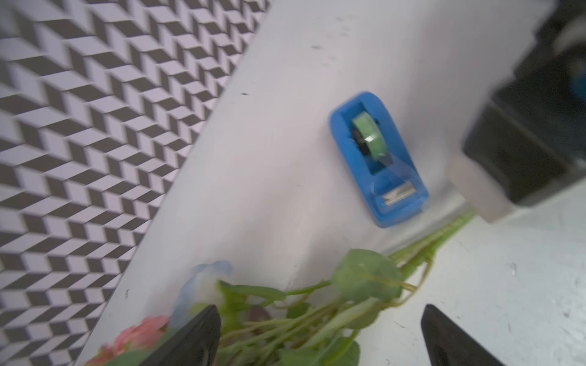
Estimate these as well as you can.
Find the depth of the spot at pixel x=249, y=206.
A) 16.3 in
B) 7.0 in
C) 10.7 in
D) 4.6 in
C
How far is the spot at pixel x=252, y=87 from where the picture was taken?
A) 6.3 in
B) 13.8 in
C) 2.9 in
B
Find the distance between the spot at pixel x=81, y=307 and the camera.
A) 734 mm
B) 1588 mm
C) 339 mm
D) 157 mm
C
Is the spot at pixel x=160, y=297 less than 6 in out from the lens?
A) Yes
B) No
B
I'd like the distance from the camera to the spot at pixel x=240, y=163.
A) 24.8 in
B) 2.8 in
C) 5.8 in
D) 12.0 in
D
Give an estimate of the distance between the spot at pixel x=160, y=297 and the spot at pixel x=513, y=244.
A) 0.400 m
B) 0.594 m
A
